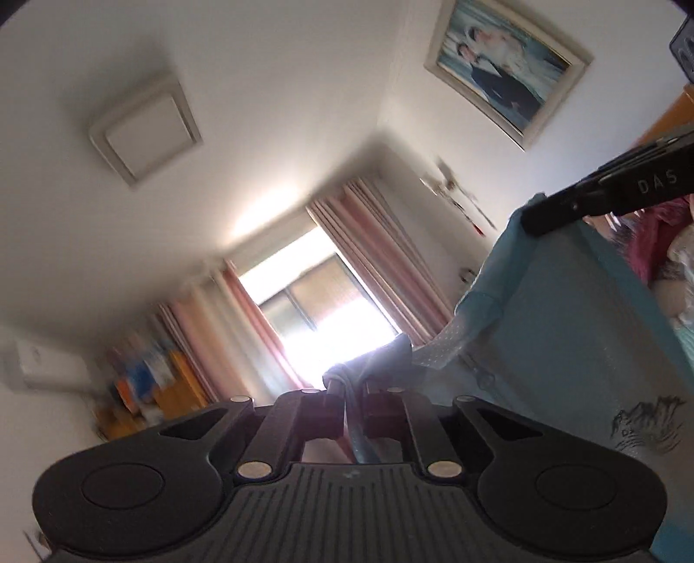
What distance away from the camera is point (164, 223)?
1.942 meters

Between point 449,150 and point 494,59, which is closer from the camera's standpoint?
point 494,59

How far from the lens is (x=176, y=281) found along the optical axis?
101.47 inches

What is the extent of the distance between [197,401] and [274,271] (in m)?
1.509

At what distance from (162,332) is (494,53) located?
3.209m

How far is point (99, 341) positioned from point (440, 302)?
3.130 meters

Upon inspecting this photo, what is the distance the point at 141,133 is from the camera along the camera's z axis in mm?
1150

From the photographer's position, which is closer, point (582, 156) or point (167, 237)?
point (582, 156)

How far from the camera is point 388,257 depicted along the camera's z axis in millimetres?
2857

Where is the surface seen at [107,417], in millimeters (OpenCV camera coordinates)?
(-2014, 976, 1981)

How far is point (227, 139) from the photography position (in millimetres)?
1711

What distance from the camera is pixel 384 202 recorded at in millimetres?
2973

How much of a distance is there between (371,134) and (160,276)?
215.7 cm

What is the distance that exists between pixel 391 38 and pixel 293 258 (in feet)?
7.224

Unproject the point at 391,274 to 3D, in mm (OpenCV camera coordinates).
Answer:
(348, -220, 2833)

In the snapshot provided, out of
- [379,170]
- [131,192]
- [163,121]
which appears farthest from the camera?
[379,170]

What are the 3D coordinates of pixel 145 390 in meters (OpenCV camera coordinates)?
(-1.587, 0.703, 2.073)

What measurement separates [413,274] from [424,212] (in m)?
0.615

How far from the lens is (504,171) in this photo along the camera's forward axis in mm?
1828

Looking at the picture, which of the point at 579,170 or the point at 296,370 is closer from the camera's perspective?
the point at 579,170

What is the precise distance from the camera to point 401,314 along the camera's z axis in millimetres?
2742

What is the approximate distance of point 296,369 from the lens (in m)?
2.587

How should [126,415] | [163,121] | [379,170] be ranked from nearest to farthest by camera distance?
[163,121] < [126,415] < [379,170]
